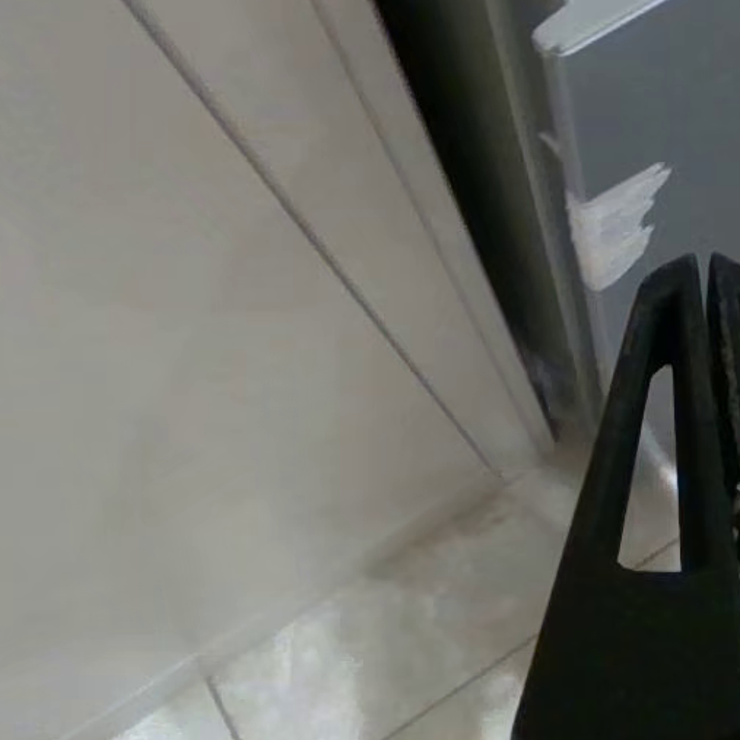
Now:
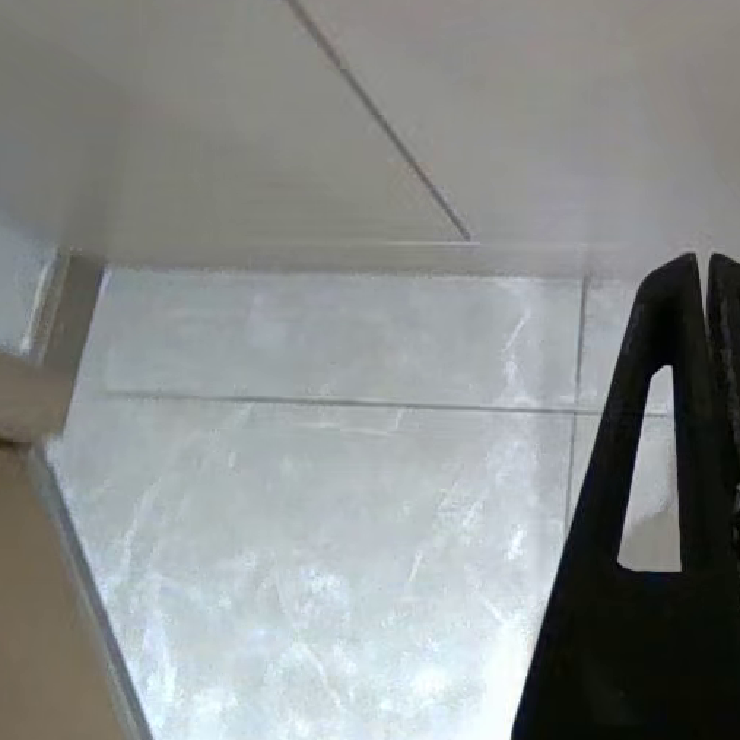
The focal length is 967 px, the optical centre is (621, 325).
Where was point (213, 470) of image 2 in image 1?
out of view
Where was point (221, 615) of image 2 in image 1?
out of view
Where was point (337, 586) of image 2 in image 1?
out of view
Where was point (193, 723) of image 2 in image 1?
out of view
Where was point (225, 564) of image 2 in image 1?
out of view
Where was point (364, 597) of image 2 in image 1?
out of view
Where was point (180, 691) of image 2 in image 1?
out of view
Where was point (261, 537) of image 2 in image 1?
out of view
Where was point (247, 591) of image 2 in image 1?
out of view
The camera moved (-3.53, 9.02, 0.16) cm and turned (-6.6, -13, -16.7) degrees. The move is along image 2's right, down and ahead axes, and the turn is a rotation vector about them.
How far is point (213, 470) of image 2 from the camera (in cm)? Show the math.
In image 1: out of view, so can't triangulate
Depth by eye ~ 103.4 cm
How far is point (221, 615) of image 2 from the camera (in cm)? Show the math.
In image 1: out of view, so can't triangulate
Depth by eye ~ 99.1 cm
